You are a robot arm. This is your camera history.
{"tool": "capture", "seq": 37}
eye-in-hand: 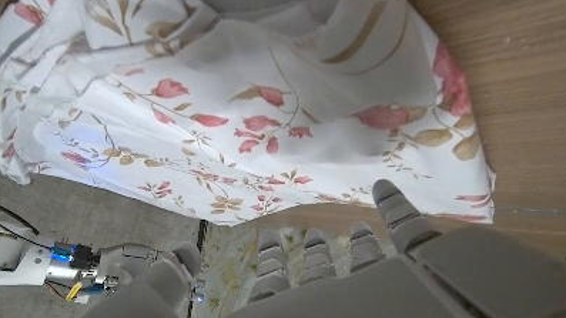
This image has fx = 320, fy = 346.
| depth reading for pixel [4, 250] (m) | 0.423 |
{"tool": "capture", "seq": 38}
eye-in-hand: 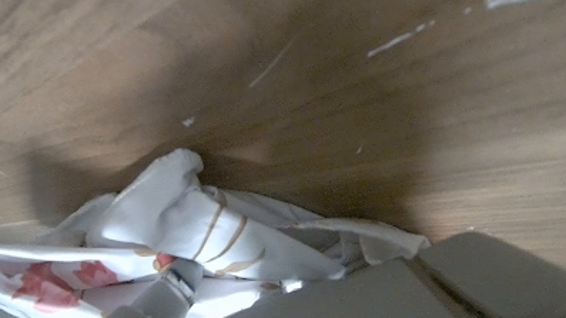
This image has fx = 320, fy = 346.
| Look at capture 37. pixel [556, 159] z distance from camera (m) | 0.281 |
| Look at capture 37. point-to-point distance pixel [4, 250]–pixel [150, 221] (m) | 0.605 |
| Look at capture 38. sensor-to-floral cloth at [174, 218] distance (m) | 0.129 |
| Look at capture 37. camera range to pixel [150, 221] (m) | 1.022 |
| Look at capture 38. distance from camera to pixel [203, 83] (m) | 0.107 |
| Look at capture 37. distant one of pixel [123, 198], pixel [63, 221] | pixel [123, 198] |
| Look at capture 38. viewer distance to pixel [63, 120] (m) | 0.133 |
